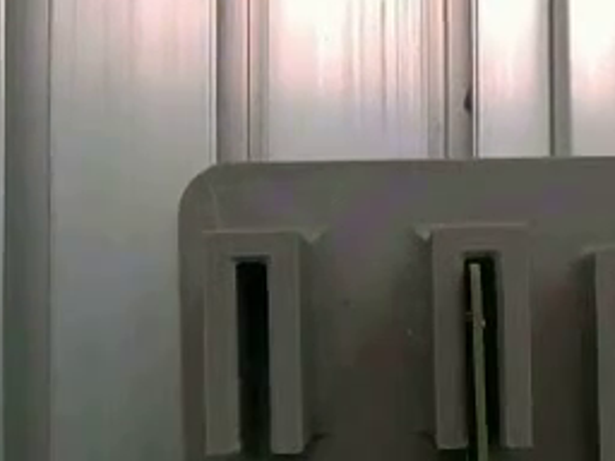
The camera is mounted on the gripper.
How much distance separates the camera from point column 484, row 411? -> ~149 millimetres.
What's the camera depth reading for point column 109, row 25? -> ~189 millimetres.
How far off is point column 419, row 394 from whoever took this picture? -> ~168 millimetres.
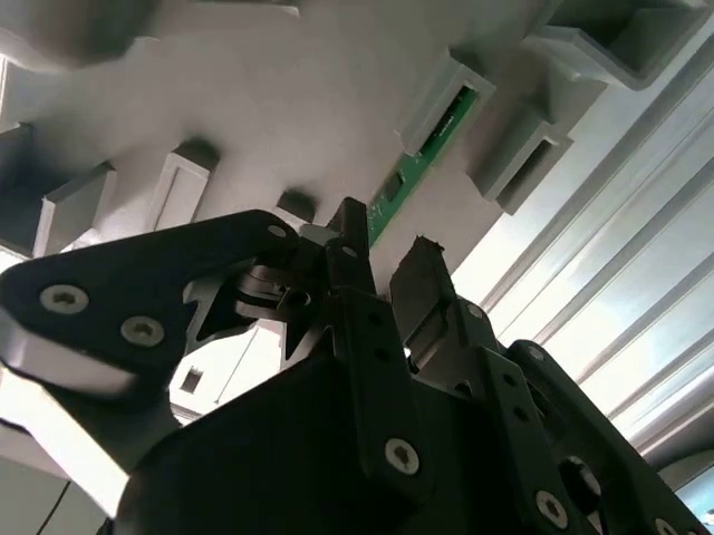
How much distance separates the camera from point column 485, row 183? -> ~175 millimetres.
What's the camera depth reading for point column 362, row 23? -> ~161 millimetres.
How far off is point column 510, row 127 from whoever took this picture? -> ~175 millimetres.
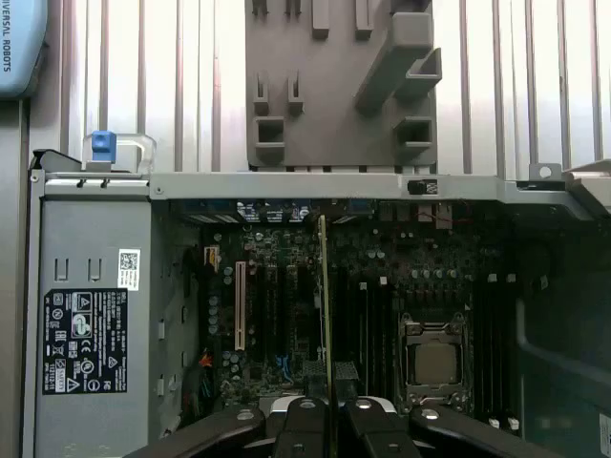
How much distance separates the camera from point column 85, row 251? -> ~232 millimetres.
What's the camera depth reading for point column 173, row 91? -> ~403 millimetres.
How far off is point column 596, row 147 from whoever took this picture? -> ~433 millimetres.
